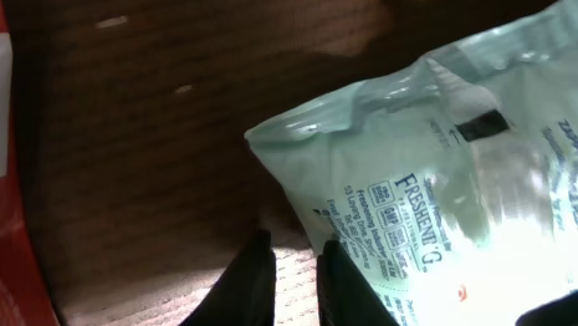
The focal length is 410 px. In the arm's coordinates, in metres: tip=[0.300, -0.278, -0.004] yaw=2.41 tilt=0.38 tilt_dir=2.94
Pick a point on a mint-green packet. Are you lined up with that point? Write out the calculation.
Mint-green packet: pixel (465, 163)
Going straight down, the gripper lands at: (283, 250)
Gap right in the picture ~ 0.027 m
Gap up in the picture ~ 0.030 m
Picture right, in the arm's axes = (cos(yaw), sin(yaw)) = (cos(2.41), sin(2.41)) = (-0.744, 0.668)
Picture up, in the arm's axes = (-sin(yaw), cos(yaw)) = (-0.668, -0.744)
Move = gap right * picture right + gap up * picture up = 0.027 * (-0.744, 0.668) + 0.030 * (-0.668, -0.744) = (-0.040, -0.004) m
Goal = tip + move = (0.300, -0.278) + (-0.040, -0.004) = (0.260, -0.282) m
Length of the move = sqrt((-0.040)**2 + (-0.004)**2) = 0.040 m
Lined up (within 0.02 m)? 0.040 >= 0.02, so no
